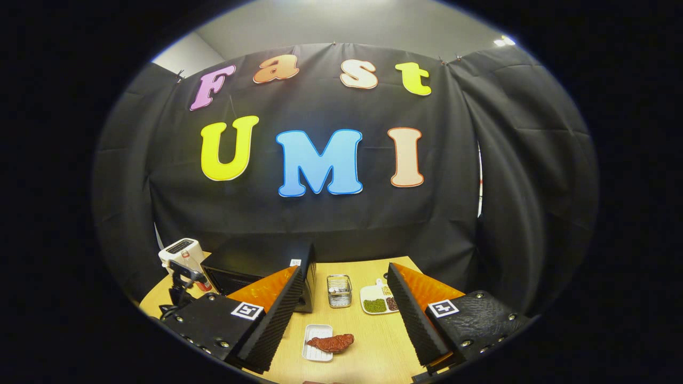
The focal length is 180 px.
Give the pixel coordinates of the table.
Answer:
(368, 357)

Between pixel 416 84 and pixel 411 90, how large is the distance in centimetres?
7.5

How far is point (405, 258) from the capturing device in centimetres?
73.2

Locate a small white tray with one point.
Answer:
(315, 352)

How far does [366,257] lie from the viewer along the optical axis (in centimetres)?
75.8

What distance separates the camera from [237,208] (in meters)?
0.648

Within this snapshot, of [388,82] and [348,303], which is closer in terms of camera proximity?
[348,303]

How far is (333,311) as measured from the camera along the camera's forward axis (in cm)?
42.2

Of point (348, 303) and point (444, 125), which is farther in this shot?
point (444, 125)

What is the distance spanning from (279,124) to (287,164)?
207 millimetres

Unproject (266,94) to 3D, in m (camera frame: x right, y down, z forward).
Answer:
(-0.343, -0.521, 0.589)

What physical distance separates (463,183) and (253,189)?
0.999m

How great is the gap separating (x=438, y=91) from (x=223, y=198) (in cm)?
126.0

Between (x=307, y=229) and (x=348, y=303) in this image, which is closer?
(x=348, y=303)

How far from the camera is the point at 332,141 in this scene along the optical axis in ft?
2.243

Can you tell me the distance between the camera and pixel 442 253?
2.383 feet

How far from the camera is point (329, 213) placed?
2.360 feet

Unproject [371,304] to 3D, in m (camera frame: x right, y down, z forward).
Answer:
(0.093, 0.393, 0.433)

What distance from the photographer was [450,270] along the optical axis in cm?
70.4
